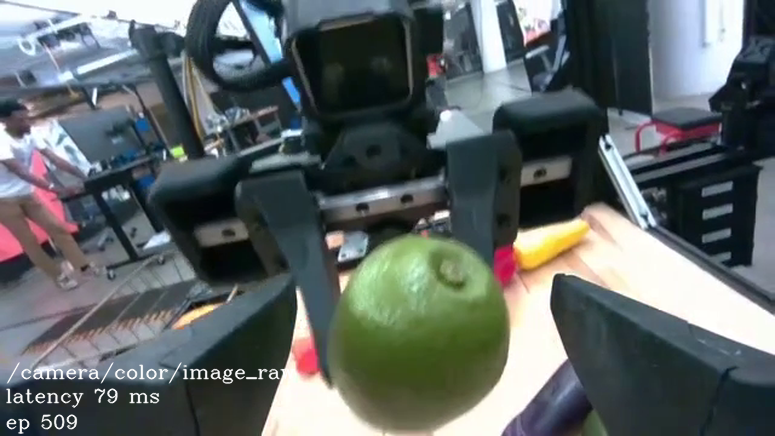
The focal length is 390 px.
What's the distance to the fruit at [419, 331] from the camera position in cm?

8.6

